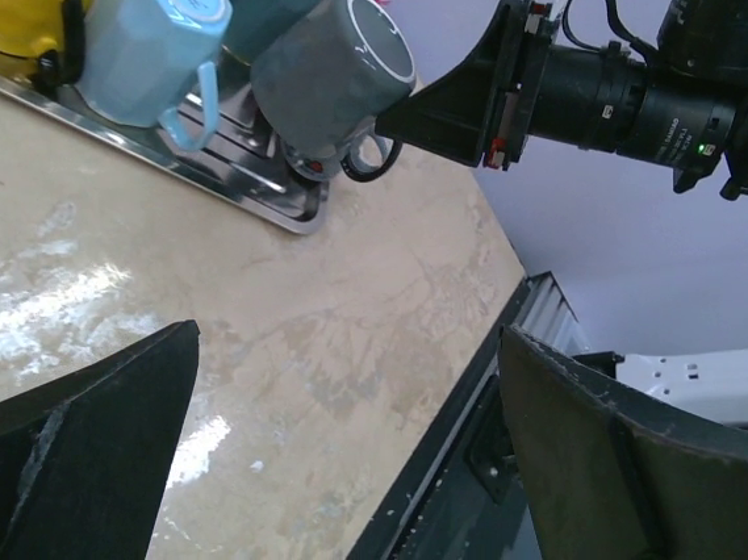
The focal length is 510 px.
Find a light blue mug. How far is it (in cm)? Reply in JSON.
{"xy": [157, 24], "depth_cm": 31.2}
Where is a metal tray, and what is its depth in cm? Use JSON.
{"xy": [241, 166], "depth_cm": 45.1}
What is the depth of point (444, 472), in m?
0.505
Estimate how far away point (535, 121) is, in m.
0.311
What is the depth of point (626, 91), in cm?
28.9
